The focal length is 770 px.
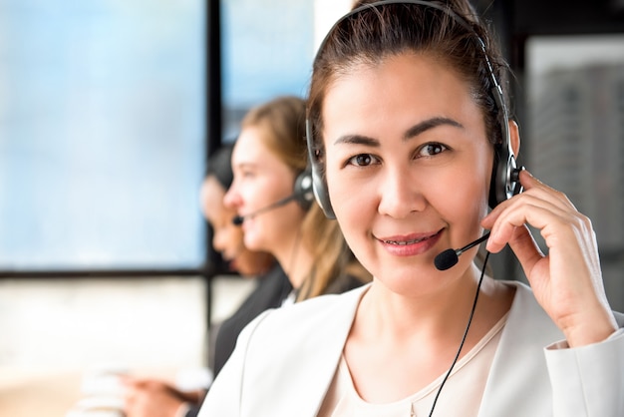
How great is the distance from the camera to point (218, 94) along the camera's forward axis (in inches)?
155

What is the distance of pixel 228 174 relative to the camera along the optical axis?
269cm

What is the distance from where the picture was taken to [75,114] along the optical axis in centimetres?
384

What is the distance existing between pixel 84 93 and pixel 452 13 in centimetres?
307

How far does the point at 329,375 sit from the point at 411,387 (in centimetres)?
12

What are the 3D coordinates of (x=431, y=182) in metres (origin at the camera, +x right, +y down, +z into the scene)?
(0.16, -0.04, 1.03)

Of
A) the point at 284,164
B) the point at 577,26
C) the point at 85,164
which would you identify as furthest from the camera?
the point at 85,164

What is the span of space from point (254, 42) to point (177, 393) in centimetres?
229

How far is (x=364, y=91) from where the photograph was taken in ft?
3.48

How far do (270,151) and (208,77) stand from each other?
187 centimetres

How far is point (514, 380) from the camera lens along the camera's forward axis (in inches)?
40.1

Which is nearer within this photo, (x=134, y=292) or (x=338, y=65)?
(x=338, y=65)

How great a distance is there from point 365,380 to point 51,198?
3.05 m

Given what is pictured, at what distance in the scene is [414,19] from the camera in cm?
109

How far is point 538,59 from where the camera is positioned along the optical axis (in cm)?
325

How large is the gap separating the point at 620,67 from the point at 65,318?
282 cm

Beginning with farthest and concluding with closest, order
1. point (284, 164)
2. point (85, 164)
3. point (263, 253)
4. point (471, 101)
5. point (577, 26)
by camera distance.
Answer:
point (85, 164) > point (577, 26) > point (263, 253) > point (284, 164) > point (471, 101)

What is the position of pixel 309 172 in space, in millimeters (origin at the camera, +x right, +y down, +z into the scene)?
(-6, -81, 1714)

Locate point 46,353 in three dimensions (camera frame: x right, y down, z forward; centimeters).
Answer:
(-129, 70, 375)

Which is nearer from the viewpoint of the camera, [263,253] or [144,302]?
[263,253]

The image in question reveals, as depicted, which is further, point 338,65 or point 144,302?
point 144,302

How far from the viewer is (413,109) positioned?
1023 mm

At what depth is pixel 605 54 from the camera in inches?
128
